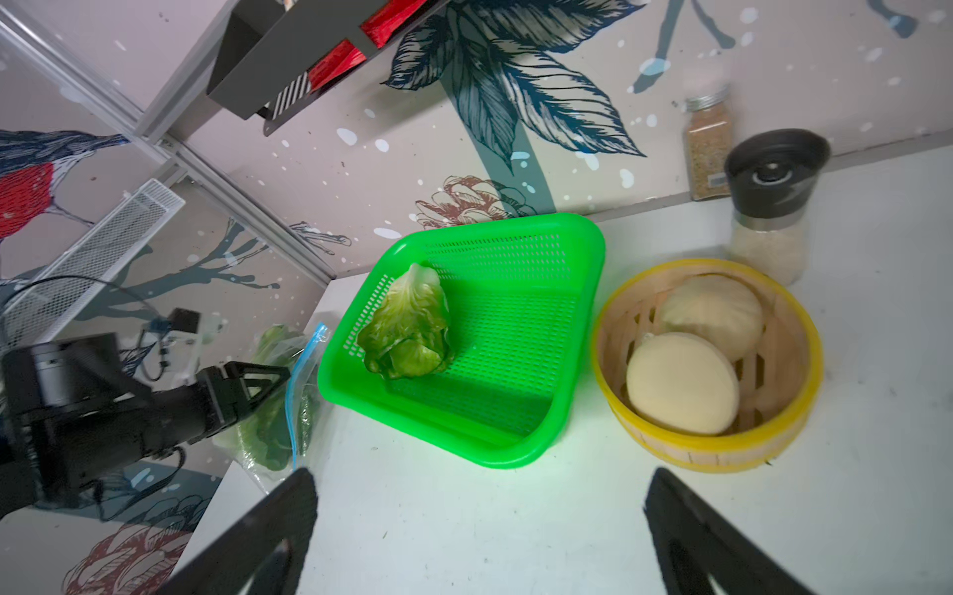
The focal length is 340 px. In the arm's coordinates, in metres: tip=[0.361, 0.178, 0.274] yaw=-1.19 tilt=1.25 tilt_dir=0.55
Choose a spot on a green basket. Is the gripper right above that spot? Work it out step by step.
Green basket: pixel (517, 269)
Where the gripper would land: (635, 577)
Gap right in the picture ≈ -0.056 m
Gap up in the picture ≈ 0.318 m
Picture right, in the arm's axes = (cos(yaw), sin(yaw)) = (cos(-1.19), sin(-1.19)) = (0.372, -0.928)
Picture up, in the arm's axes = (-sin(yaw), cos(yaw)) = (0.928, 0.372)
Move = gap right · picture right + gap up · picture up = -0.056 · (0.372, -0.928) + 0.318 · (0.928, 0.372) = (0.274, 0.170) m
New position = tip + move = (0.361, 0.178) + (0.274, 0.170) = (0.635, 0.348) m
Length of the move = √(0.274² + 0.170²) = 0.322 m
Lined up (within 0.02 m)? 0.322 ≥ 0.02, so no
